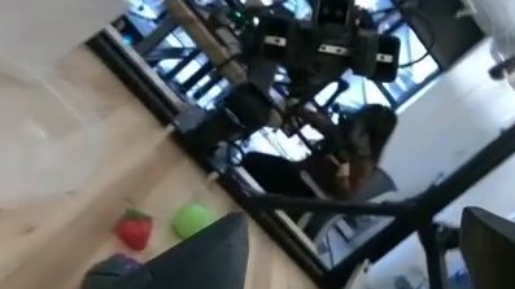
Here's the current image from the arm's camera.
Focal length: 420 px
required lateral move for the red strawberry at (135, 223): left
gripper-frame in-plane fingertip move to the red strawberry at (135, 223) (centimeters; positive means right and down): -19, 15
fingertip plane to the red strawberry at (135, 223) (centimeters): 27
